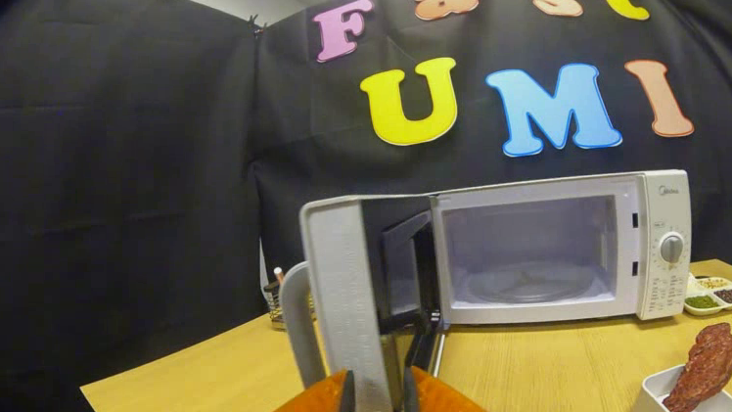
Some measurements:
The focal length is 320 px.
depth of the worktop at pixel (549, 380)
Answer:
about 248 mm
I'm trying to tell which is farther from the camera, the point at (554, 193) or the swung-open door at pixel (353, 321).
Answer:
the point at (554, 193)
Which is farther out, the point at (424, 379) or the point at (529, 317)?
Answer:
the point at (529, 317)
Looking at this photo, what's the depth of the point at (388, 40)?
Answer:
about 964 mm
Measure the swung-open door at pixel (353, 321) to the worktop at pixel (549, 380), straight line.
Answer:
about 269 mm
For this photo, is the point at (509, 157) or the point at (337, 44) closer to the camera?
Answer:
the point at (509, 157)
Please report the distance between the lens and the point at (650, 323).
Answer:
about 273 mm
